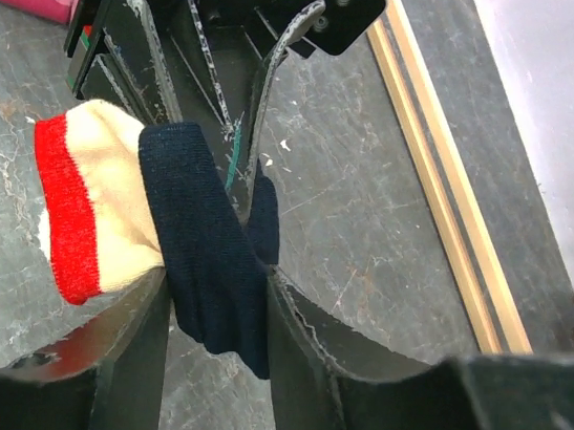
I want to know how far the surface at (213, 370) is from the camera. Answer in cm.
30.3
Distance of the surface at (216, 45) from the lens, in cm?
16.8
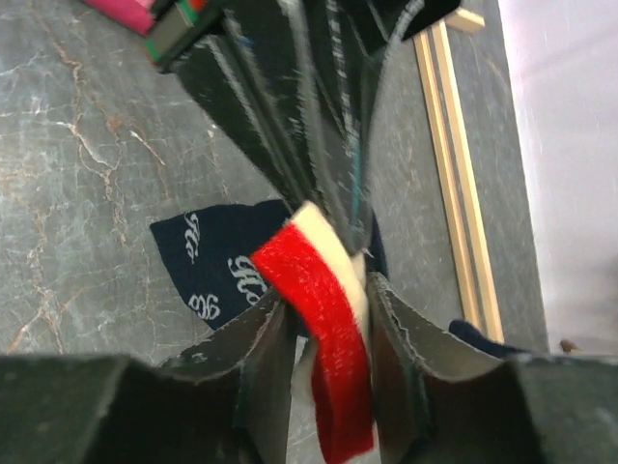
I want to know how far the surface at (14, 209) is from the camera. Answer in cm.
27.8
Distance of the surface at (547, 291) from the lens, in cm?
60.1
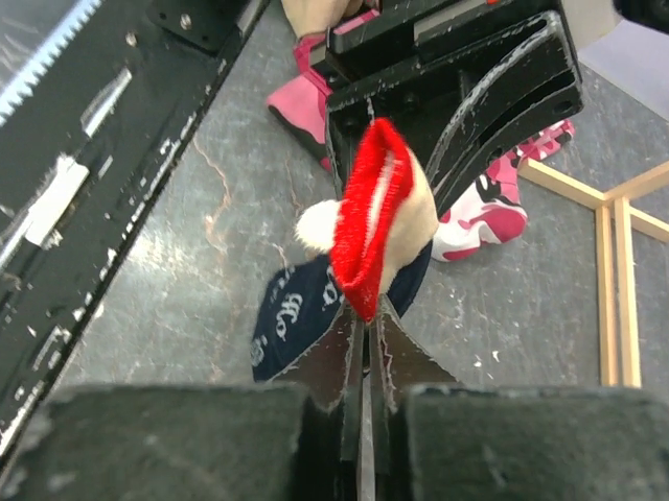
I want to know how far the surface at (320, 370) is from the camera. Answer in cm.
8.5
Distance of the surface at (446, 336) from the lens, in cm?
43.8
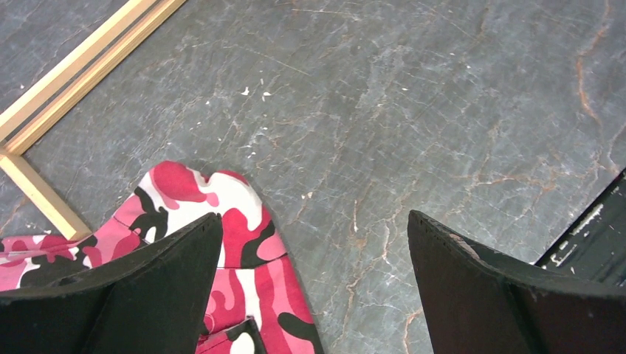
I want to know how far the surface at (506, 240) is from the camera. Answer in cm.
32.7
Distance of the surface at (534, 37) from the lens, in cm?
37.2
